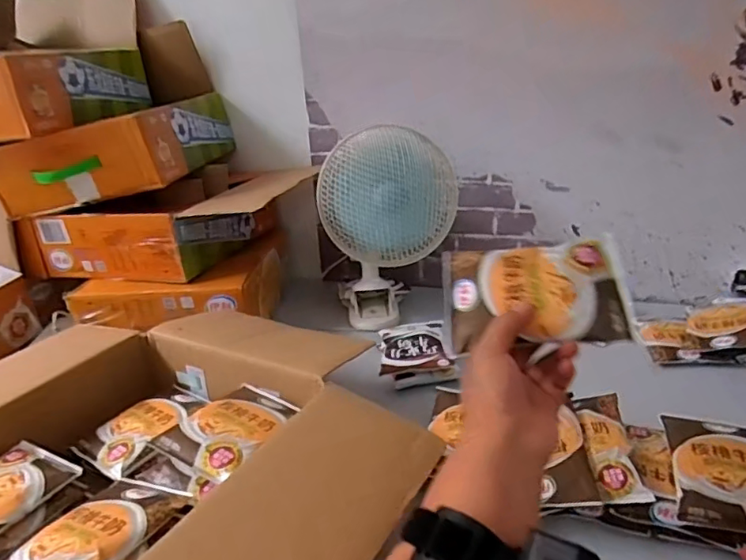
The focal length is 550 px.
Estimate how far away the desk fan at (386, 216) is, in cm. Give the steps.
Opposite edges: (384, 124), (384, 328)
Real size ≈ 34.2 cm
Apparent size = 328 - 124 = 204 px
Depth = focal length × real size / apparent size = 550 × 34.2 / 204 = 92.2 cm
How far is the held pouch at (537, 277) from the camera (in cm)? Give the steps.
Opposite edges: (443, 307), (627, 291)
Real size ≈ 14.3 cm
Apparent size = √((627 - 443)² + (307 - 291)²) = 185 px
Depth = focal length × real size / apparent size = 550 × 14.3 / 185 = 42.5 cm
